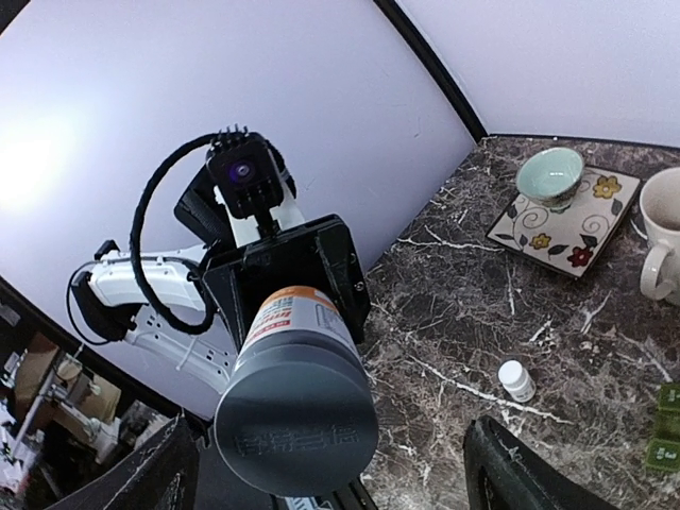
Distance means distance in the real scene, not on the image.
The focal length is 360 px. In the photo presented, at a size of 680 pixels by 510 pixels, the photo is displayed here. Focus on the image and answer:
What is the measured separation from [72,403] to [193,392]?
362 mm

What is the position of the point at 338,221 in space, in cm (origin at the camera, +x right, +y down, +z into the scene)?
(0.5, -2.3, 24.0)

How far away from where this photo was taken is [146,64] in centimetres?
56.5

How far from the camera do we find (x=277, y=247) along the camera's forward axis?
0.233 meters

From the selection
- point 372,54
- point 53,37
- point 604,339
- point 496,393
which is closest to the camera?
point 604,339

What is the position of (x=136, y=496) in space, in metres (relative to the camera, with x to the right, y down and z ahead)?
(-0.042, 0.053, 0.060)

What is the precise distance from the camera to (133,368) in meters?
0.705

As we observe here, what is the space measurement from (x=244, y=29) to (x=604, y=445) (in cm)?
86.5

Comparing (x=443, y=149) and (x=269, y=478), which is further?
(x=443, y=149)

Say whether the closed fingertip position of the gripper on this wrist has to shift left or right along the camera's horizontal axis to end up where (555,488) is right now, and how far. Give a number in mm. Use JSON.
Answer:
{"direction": "right", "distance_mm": 46}

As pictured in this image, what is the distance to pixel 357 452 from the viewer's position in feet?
0.334

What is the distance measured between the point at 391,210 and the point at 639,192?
53.8 cm

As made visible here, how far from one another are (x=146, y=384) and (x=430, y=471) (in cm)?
63.9

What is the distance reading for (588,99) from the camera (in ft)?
1.655

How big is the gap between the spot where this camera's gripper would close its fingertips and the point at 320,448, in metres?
0.012

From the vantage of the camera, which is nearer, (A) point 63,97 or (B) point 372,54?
(A) point 63,97

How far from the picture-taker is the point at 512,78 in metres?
0.622

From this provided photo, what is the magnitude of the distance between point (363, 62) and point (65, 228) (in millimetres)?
714

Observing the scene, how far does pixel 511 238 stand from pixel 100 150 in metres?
0.750

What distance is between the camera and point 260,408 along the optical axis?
0.328ft

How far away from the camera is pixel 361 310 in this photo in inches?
9.17

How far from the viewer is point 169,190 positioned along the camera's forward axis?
0.646 metres

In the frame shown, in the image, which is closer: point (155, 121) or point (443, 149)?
point (155, 121)

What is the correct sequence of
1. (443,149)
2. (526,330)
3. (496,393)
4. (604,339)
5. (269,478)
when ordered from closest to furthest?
(269,478) < (604,339) < (496,393) < (526,330) < (443,149)

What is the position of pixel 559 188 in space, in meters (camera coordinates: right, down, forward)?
(0.365, -0.107, 0.495)

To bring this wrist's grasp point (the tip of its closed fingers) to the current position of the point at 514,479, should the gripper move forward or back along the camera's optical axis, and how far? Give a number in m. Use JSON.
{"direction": "back", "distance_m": 0.028}

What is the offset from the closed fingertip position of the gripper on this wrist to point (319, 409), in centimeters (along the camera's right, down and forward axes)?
(-0.4, -0.7, 0.8)
